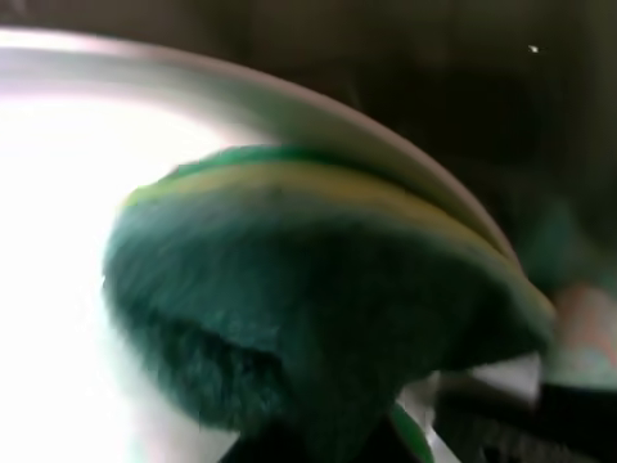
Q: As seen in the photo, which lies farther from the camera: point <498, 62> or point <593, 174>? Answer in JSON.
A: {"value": "point <593, 174>"}
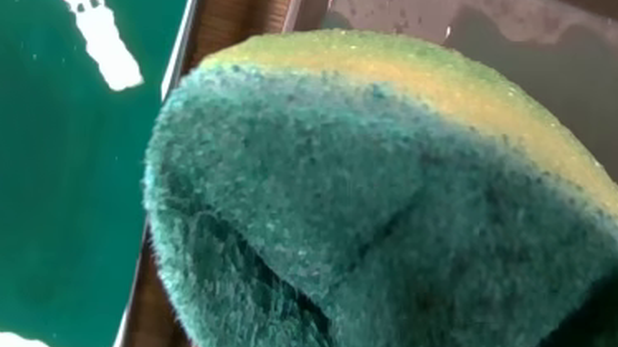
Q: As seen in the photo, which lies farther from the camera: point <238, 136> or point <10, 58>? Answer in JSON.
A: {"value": "point <10, 58>"}
